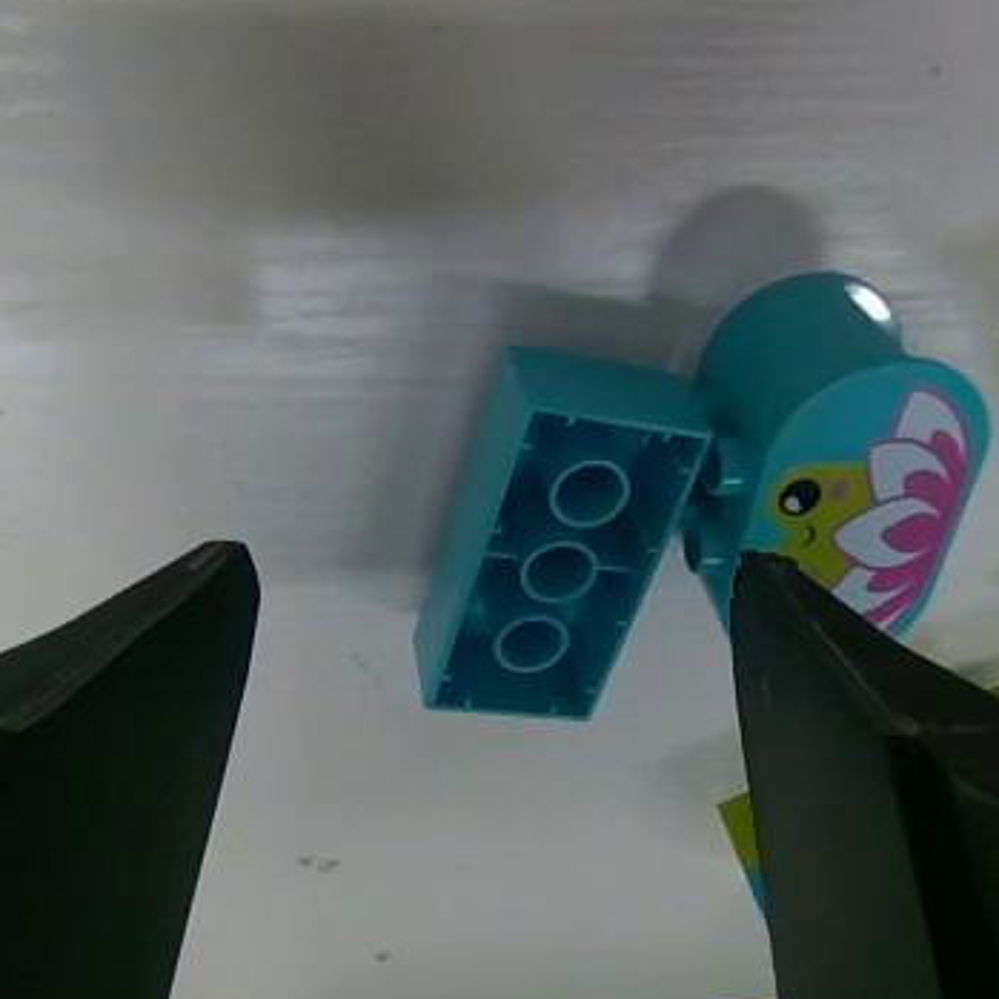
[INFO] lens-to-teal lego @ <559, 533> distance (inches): 7
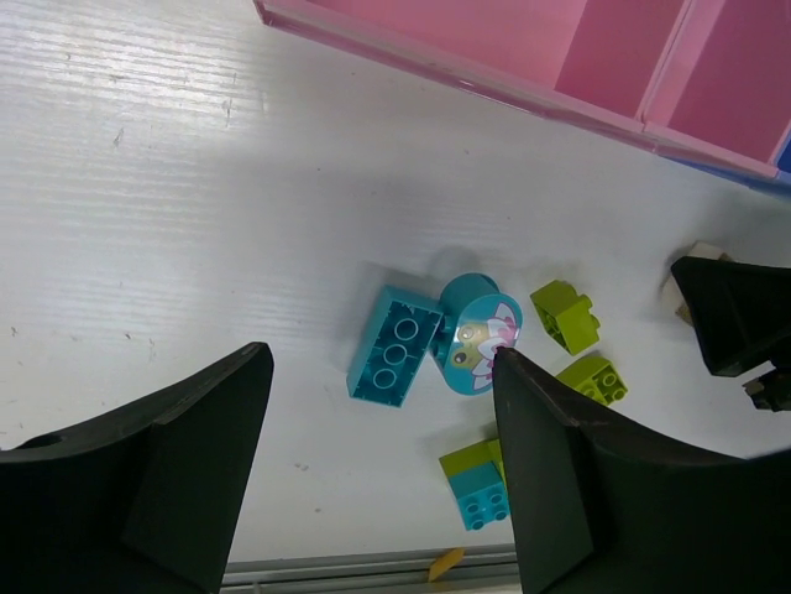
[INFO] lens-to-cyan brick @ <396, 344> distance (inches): 10
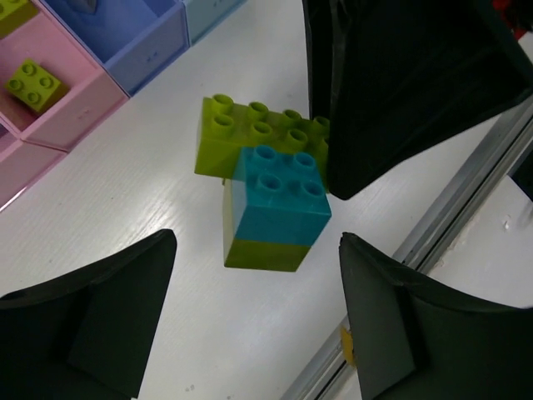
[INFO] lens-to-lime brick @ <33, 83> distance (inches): 11
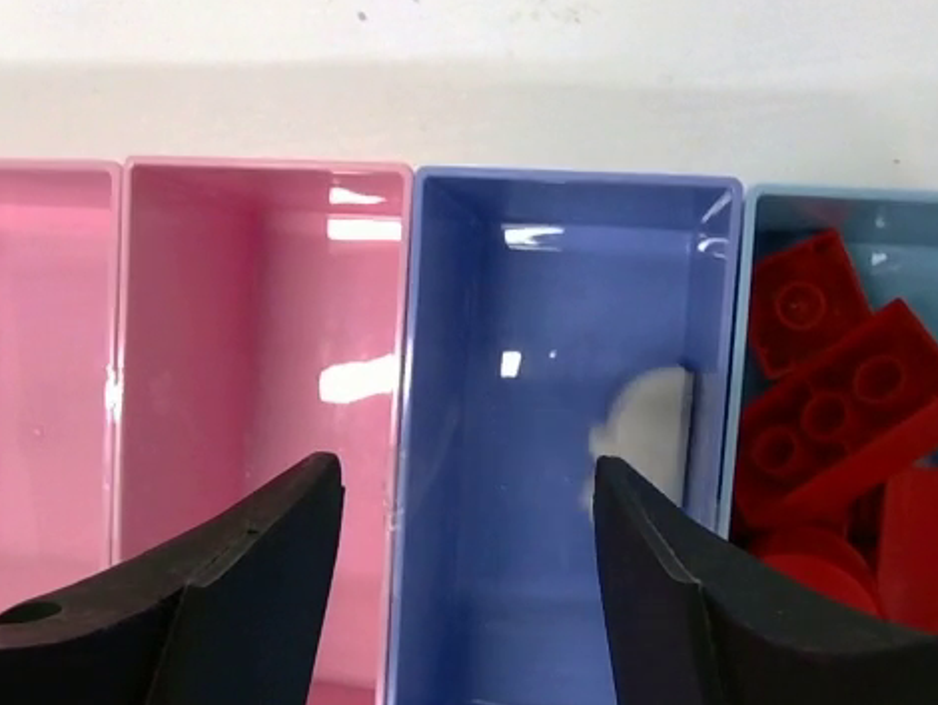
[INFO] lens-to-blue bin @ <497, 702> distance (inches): 10
